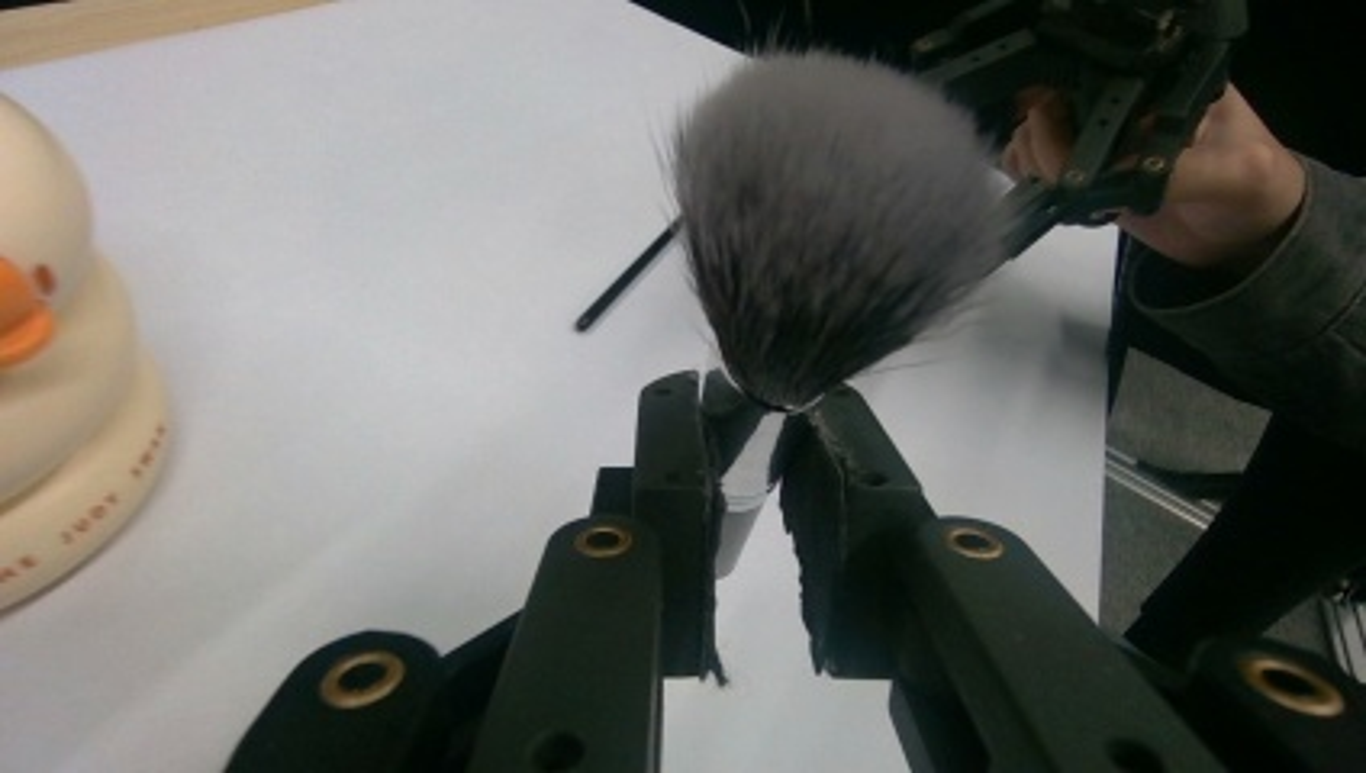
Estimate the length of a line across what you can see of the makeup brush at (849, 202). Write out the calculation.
True span ≈ 3.0 cm
Opposite edges: (691, 268), (980, 148)
Span in pixels = √((980 - 691)² + (268 - 148)²) = 313 px
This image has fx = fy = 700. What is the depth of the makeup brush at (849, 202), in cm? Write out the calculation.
Depth = focal length × true span / span in pixels = 700 × 3.0 / 313 = 6.7 cm
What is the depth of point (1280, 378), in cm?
35.9
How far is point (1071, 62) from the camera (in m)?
0.26
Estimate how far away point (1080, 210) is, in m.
0.24
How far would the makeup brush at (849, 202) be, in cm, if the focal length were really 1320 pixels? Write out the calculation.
Depth = focal length × true span / span in pixels = 1320 × 3.0 / 313 = 12.7 cm
